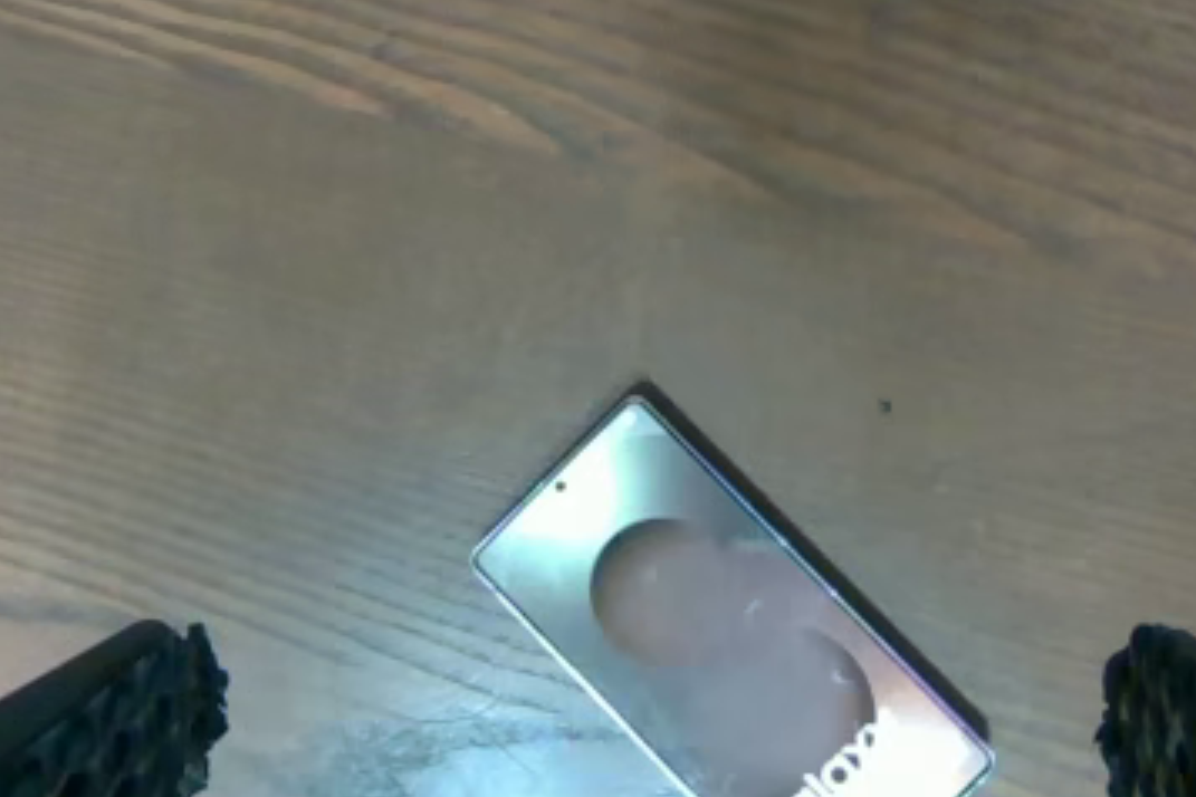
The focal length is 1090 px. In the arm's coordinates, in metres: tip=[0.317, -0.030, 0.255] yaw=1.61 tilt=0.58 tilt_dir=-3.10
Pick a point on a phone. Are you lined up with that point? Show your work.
Phone: pixel (651, 574)
Where the gripper would land: (663, 513)
Gap right in the image ≈ -0.004 m
Gap up in the image ≈ -0.020 m
Image right, in the arm's axes = (cos(yaw), sin(yaw)) = (cos(1.61), sin(1.61)) = (-0.039, 0.999)
Image up, in the arm's axes = (-sin(yaw), cos(yaw)) = (-0.999, -0.039)
Move = gap right * image right + gap up * image up = -0.004 * (-0.039, 0.999) + (-0.020) * (-0.999, -0.039) = (0.020, -0.003) m
Goal = tip + move = (0.317, -0.030) + (0.020, -0.003) = (0.337, -0.033) m
Distance to move = sqrt(0.020^2 + (-0.003)^2) = 0.02022 m
Lined up (within 0.02 m)? 0.02022 >= 0.02, so no
